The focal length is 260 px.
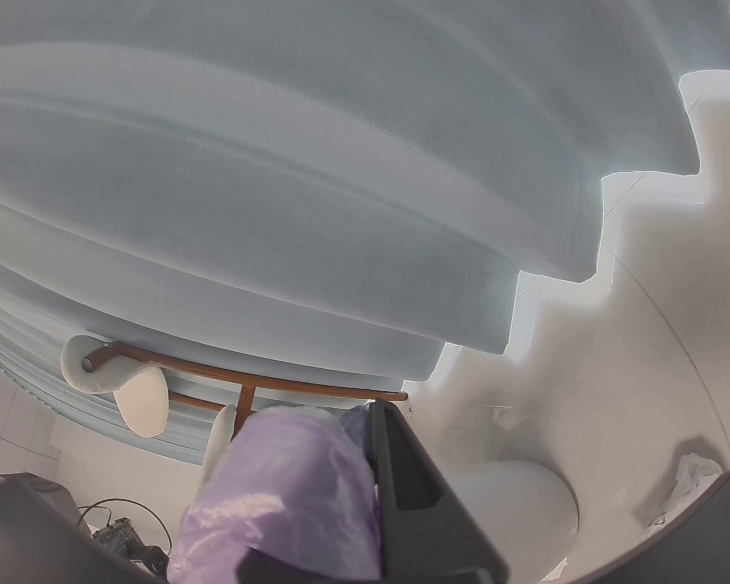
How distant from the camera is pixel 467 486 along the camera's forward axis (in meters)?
0.22

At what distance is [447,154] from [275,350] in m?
0.39

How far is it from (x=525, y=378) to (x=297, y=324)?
0.39 m

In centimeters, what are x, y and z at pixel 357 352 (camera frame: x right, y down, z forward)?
(-1.4, 11.2, 47.9)

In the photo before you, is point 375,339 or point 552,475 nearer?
point 552,475

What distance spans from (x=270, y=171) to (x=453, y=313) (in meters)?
0.28

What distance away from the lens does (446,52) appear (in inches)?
5.87

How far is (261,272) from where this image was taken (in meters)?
0.25

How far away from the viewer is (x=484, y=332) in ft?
1.18

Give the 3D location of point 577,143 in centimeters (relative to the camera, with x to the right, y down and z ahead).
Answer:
(24.9, -17.1, 21.9)

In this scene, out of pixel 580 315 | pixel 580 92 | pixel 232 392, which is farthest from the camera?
pixel 232 392

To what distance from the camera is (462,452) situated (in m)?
0.43

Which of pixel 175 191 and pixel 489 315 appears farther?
pixel 489 315

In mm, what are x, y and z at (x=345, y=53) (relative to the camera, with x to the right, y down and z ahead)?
(-14, -154, 129)

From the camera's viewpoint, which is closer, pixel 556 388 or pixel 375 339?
pixel 556 388

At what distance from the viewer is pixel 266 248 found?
25.3cm

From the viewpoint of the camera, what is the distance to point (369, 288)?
29.5 centimetres

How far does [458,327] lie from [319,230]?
0.22 metres

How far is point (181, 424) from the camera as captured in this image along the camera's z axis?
2.557 feet

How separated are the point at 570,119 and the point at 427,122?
0.680ft

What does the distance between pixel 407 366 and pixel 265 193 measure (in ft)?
1.37

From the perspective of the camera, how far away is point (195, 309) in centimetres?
36.9

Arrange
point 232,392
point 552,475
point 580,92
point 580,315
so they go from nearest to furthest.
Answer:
point 580,92
point 552,475
point 580,315
point 232,392
